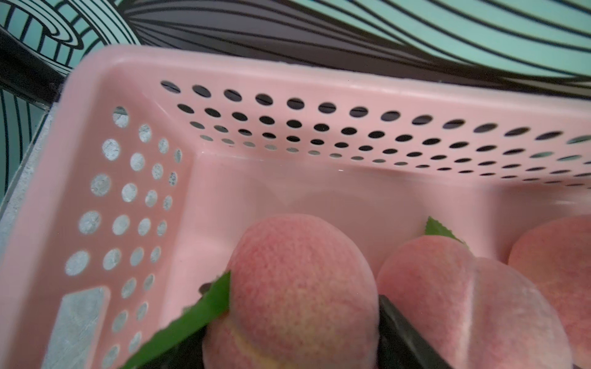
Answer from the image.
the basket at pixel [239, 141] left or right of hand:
left
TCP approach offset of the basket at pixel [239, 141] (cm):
7.2
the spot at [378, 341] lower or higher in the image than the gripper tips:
lower
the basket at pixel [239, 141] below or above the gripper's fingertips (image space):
above
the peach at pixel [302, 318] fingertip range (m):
0.033
